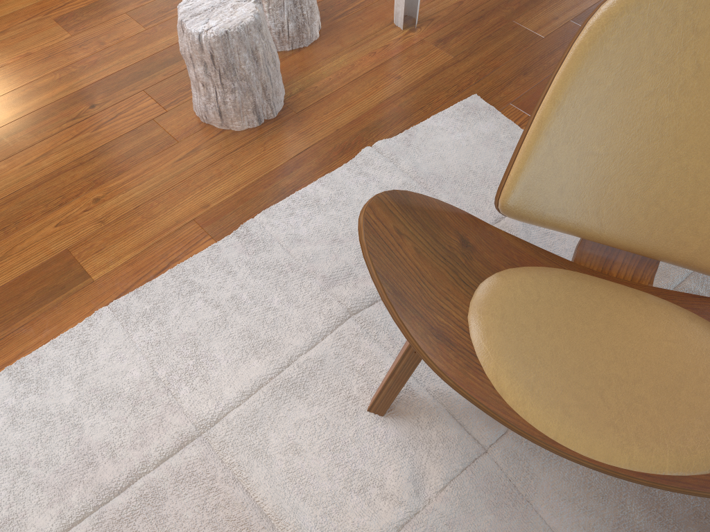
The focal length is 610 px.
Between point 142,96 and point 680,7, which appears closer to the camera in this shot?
point 680,7

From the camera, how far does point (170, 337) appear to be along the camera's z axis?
147 cm

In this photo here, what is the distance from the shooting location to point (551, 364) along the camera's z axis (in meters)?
1.05

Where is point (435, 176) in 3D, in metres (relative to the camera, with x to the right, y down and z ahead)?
(0.23, -0.26, 1.78)

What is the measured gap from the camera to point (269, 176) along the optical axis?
1.79m

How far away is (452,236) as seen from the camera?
3.80 feet

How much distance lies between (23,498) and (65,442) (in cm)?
13

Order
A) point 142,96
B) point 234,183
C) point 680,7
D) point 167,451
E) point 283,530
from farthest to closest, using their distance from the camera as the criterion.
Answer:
point 142,96 → point 234,183 → point 167,451 → point 283,530 → point 680,7

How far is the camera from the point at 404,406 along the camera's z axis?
4.49 ft

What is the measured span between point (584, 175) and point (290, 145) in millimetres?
937

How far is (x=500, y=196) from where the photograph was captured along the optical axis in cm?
124

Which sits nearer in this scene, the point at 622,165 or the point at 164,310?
the point at 622,165

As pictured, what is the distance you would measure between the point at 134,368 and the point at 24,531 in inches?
15.0

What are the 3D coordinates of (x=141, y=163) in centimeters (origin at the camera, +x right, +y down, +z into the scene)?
(-63, -30, 182)

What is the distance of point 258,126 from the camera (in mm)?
1919

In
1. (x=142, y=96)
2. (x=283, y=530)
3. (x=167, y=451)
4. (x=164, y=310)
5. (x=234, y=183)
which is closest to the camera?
(x=283, y=530)

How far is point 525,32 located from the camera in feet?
7.30

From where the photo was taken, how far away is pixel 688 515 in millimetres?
1240

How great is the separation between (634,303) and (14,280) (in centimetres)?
146

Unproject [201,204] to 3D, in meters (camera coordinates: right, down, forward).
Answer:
(-0.43, -0.17, 1.73)

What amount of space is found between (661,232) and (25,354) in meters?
1.43

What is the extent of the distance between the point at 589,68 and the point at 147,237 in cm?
116

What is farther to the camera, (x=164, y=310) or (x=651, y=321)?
(x=164, y=310)
